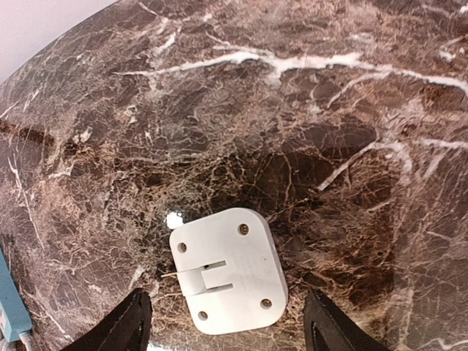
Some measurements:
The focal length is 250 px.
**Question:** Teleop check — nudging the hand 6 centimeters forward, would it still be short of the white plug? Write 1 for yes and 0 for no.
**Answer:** 0

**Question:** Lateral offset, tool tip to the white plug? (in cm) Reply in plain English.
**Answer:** The side-to-side move that centers the gripper on the white plug is 0.1 centimeters right.

